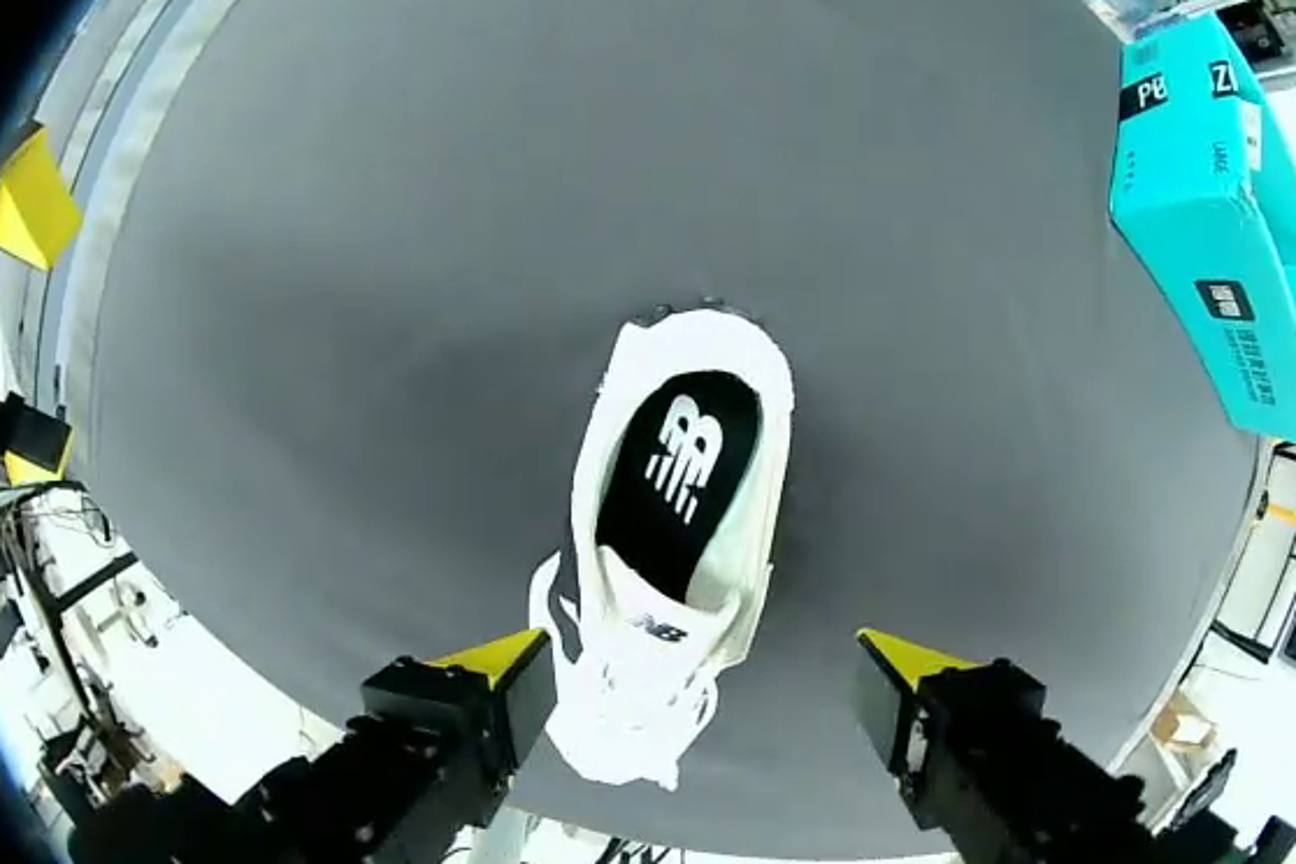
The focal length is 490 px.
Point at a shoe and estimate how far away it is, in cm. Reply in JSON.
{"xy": [649, 600], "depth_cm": 16.9}
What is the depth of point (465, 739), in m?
0.062
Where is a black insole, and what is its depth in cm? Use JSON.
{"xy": [688, 442], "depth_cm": 22.5}
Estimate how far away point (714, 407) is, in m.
0.220
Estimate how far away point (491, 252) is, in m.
0.236
